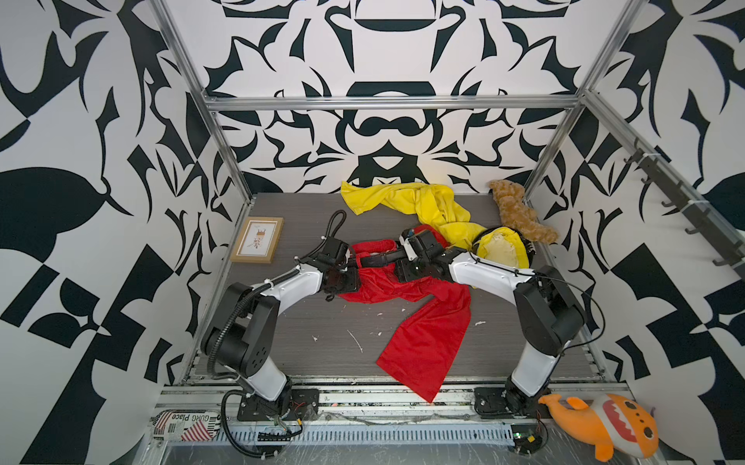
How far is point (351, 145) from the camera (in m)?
1.091
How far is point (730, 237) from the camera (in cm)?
53.7
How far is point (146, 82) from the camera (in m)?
0.723
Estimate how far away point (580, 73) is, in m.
0.884
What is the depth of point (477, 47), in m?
0.828
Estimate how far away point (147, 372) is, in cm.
72.0
